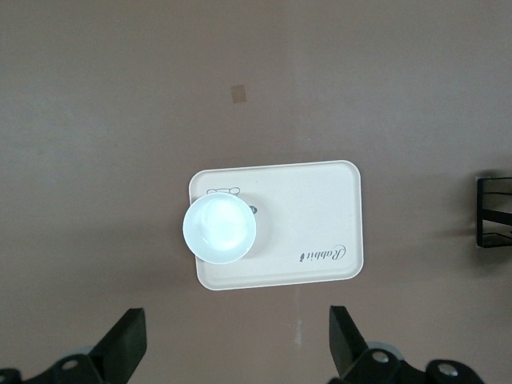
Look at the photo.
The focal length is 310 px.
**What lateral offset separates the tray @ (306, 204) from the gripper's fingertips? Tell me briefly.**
Something like 9.7 cm right.

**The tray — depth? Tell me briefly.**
Roughly 56.4 cm.

